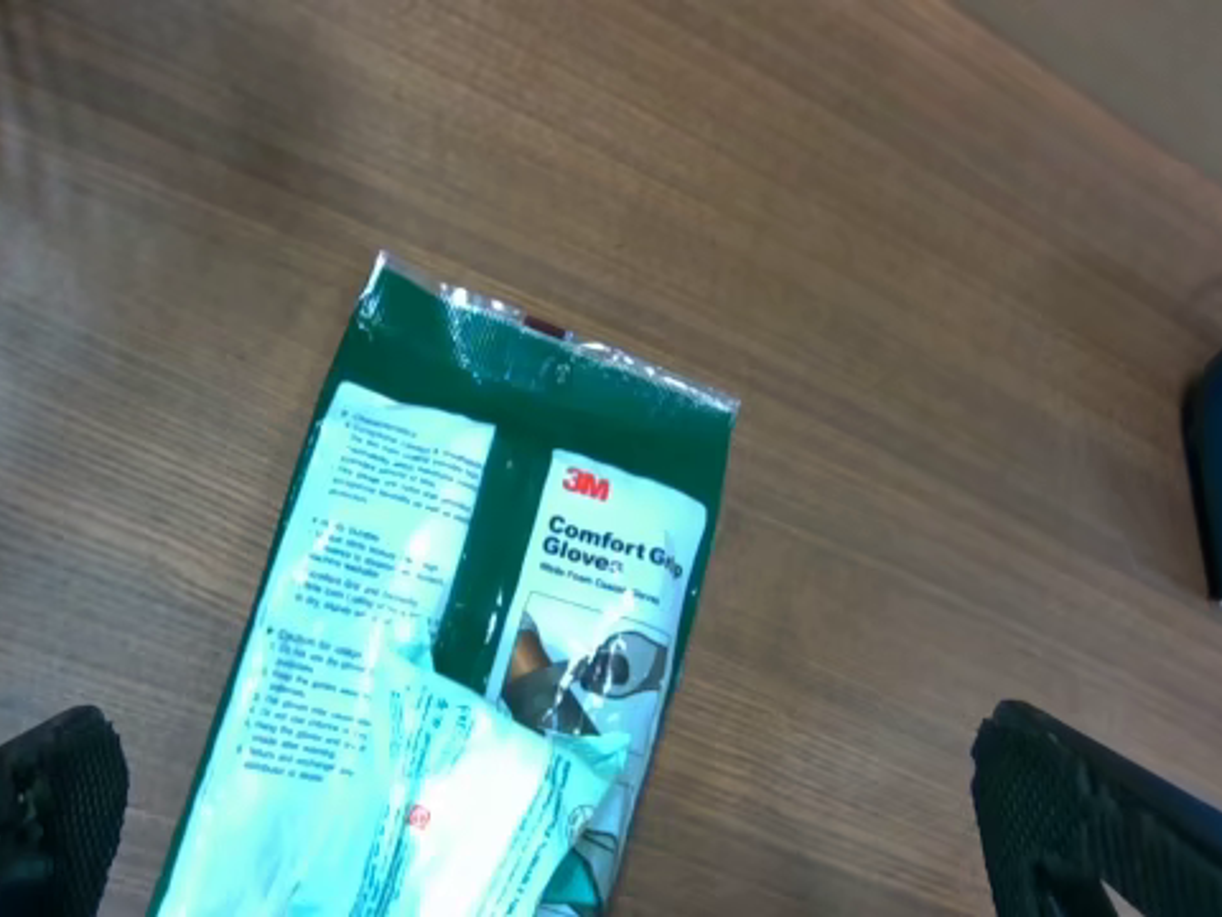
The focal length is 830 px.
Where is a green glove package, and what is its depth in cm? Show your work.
Location: (459, 663)
Edge pixels: (263, 583), (662, 715)
Size in the image = √((662 − 263)² + (715 − 583)²) = 420 px
True size ≈ 12.9 cm
Depth = focal length × true size ÷ size in the image = 830 × 12.9 ÷ 420 = 25.5 cm
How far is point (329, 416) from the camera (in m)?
0.257
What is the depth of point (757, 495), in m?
0.303
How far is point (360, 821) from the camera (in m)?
0.226
